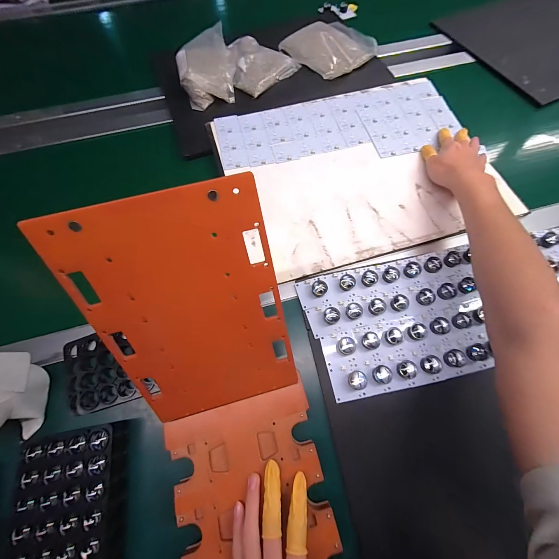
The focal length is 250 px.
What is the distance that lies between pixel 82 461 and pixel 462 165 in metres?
0.631

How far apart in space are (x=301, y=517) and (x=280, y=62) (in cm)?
76.8

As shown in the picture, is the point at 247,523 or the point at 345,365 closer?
the point at 247,523

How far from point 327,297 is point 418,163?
313 mm

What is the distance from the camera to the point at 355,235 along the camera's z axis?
415 mm

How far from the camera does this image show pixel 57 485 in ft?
0.877

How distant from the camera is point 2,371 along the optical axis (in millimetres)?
288

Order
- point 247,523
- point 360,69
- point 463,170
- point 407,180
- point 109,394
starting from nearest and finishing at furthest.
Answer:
point 247,523, point 109,394, point 463,170, point 407,180, point 360,69

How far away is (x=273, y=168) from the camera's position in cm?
46.5

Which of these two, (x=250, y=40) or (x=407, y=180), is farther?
(x=250, y=40)

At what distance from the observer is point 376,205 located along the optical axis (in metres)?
0.432

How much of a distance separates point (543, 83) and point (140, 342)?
2.948 ft

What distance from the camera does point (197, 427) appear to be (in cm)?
29.0

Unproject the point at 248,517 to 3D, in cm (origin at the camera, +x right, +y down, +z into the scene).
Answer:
(-3.0, 23.6, 24.4)

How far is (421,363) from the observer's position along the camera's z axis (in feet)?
1.100

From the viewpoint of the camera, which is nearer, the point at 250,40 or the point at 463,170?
the point at 463,170

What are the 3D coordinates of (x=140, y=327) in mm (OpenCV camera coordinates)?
(-123, 43, 222)

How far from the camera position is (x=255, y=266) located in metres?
0.217

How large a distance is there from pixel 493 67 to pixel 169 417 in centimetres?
91.2

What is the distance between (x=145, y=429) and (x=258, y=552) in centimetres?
19.7

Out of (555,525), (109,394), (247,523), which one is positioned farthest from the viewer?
(109,394)

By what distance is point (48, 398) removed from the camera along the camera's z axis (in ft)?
1.080

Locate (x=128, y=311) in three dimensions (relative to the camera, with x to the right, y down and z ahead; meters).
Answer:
(-0.127, 0.028, 0.211)
